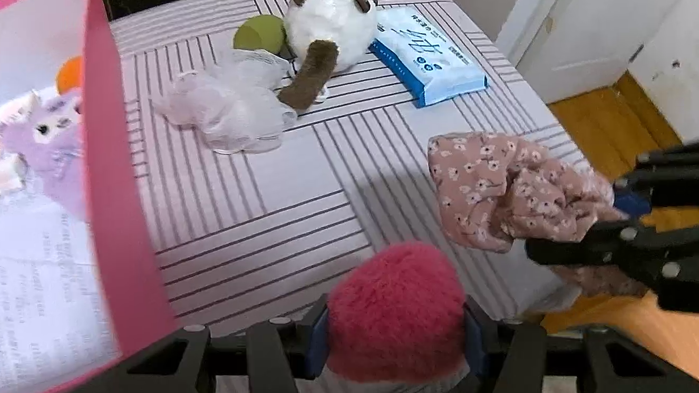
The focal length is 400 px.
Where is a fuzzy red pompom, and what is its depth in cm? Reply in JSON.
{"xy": [396, 313], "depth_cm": 12.7}
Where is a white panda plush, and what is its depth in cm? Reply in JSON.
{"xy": [329, 21], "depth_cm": 25.0}
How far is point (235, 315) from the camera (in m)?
0.206
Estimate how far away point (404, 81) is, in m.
0.316
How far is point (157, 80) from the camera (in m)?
0.264
